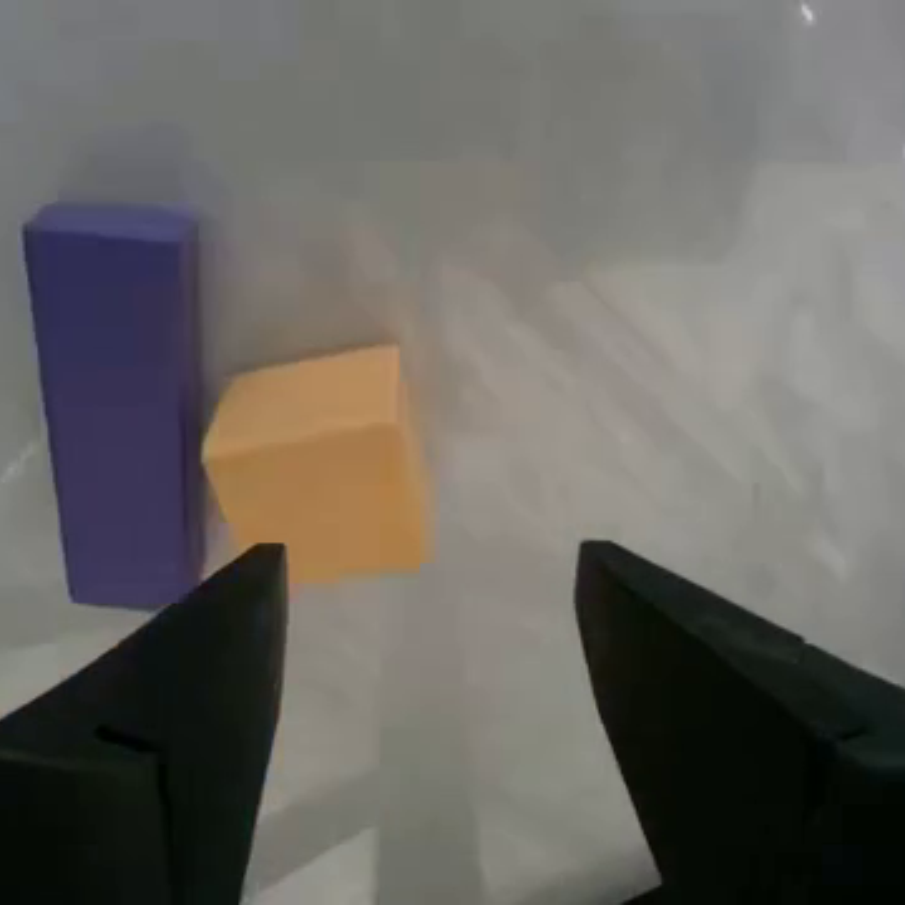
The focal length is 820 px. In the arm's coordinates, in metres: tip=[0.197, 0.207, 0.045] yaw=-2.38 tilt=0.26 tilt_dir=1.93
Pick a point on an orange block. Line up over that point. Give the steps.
Orange block: pixel (318, 466)
Where the gripper would land: (460, 406)
Gap right in the picture ≈ -0.021 m
Gap up in the picture ≈ 0.006 m, ignoring height (the point only appears below the landing spot because of the viewpoint)
Picture right, in the arm's axes = (cos(yaw), sin(yaw)) = (cos(-2.38), sin(-2.38)) = (-0.724, -0.690)
Picture up, in the arm's axes = (-sin(yaw), cos(yaw)) = (0.690, -0.724)
Move = gap right * picture right + gap up * picture up = -0.021 * (-0.724, -0.690) + 0.006 * (0.690, -0.724) = (0.019, 0.010) m
Goal = tip + move = (0.197, 0.207) + (0.019, 0.010) = (0.216, 0.217) m
Length of the move = sqrt(0.019^2 + 0.010^2) = 0.021 m
Lined up to begin with (within 0.02 m)? 0.021 >= 0.02, so no
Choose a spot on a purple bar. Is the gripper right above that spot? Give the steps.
Purple bar: pixel (111, 400)
Where the gripper would land: (460, 406)
Gap right in the picture ≈ -0.056 m
Gap up in the picture ≈ 0.008 m
Picture right, in the arm's axes = (cos(yaw), sin(yaw)) = (cos(-2.38), sin(-2.38)) = (-0.724, -0.690)
Picture up, in the arm's axes = (-sin(yaw), cos(yaw)) = (0.690, -0.724)
Move = gap right * picture right + gap up * picture up = -0.056 * (-0.724, -0.690) + 0.008 * (0.690, -0.724) = (0.046, 0.033) m
Goal = tip + move = (0.197, 0.207) + (0.046, 0.033) = (0.243, 0.240) m
Length of the move = sqrt(0.046^2 + 0.033^2) = 0.057 m
Lined up (within 0.02 m)? 0.057 >= 0.02, so no
